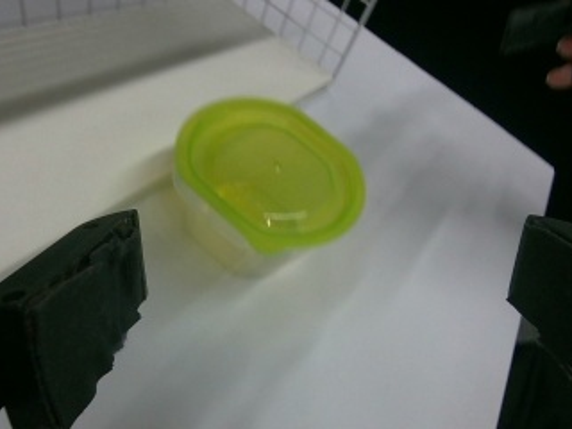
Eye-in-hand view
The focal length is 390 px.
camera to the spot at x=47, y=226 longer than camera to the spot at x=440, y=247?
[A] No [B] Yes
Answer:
A
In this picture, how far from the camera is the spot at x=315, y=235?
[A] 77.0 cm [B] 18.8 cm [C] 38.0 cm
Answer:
B
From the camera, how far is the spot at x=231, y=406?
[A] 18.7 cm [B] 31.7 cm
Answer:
A
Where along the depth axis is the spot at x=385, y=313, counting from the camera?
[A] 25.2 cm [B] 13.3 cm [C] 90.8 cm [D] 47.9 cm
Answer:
A
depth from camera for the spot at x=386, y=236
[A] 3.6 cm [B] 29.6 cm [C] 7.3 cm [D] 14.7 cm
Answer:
B
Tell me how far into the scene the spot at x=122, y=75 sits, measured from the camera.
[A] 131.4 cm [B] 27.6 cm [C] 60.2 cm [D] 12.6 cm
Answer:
B
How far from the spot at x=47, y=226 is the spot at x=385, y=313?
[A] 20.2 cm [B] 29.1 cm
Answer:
A
